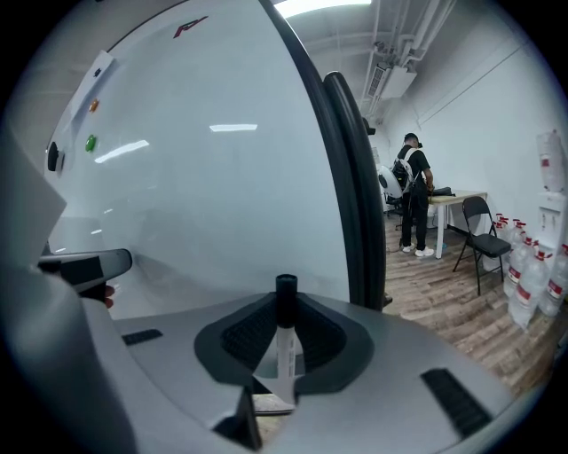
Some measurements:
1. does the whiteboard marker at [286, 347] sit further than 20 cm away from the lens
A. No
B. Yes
A. No
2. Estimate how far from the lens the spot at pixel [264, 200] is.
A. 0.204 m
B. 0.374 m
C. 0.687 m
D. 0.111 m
D. 0.111 m
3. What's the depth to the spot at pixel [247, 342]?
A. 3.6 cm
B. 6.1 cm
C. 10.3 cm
B. 6.1 cm
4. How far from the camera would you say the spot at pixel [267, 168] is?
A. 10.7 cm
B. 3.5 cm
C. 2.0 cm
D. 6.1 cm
A. 10.7 cm
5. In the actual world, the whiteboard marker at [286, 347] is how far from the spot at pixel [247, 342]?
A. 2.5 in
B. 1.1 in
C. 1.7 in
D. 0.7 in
A. 2.5 in
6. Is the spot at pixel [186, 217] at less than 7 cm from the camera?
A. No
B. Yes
A. No
